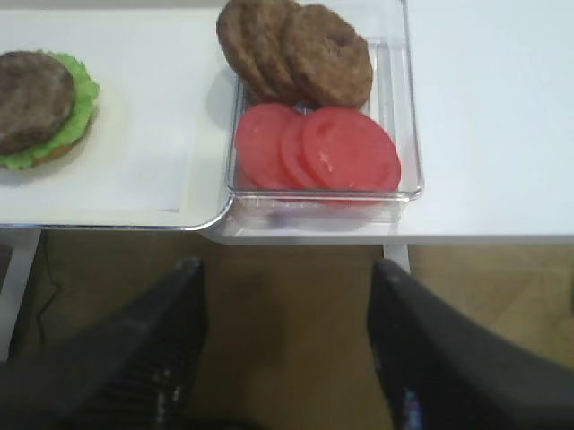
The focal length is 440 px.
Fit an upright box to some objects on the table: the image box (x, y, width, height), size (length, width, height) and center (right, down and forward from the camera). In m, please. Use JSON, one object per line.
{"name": "clear plastic container", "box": [227, 19, 196, 203], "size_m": [0.196, 0.143, 0.049], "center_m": [0.034, -0.093, 0.348]}

